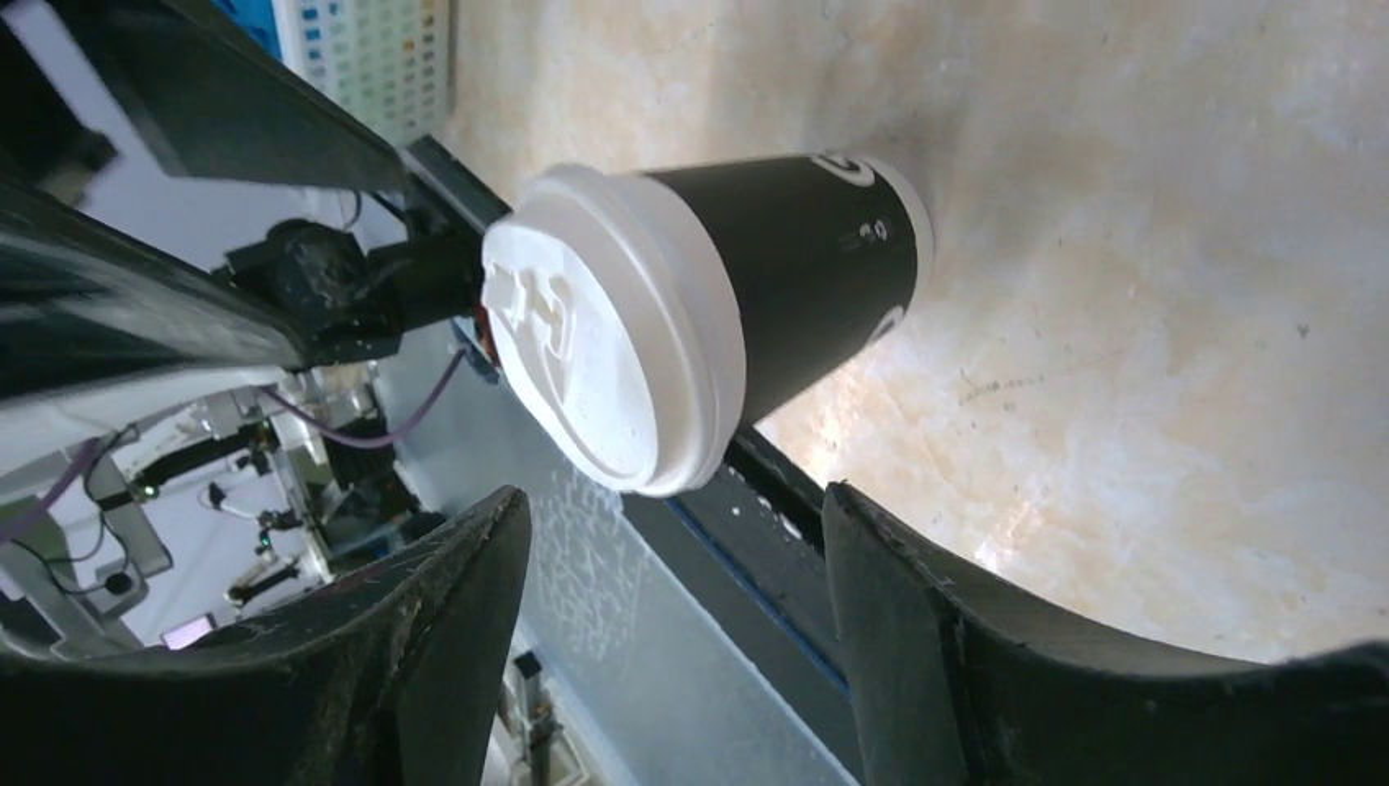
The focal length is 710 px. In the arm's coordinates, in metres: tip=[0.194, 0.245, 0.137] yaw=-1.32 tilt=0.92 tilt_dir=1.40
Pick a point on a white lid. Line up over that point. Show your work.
White lid: pixel (610, 303)
Where the gripper would land: (992, 331)
Error right in the picture: about -0.026 m
Error up in the picture: about 0.034 m
Picture right, in the arm's axes = (cos(yaw), sin(yaw)) = (cos(-1.32), sin(-1.32)) = (0.248, -0.969)
Picture up, in the arm's axes = (-sin(yaw), cos(yaw)) = (0.969, 0.248)
Move = error right * picture right + error up * picture up = -0.026 * (0.248, -0.969) + 0.034 * (0.969, 0.248) = (0.026, 0.034) m
Target = tip + move = (0.194, 0.245) + (0.026, 0.034) = (0.220, 0.279) m
Length of the move = sqrt(0.026^2 + 0.034^2) = 0.043 m
Already lined up (within 0.02 m)? 0.043 >= 0.02, so no
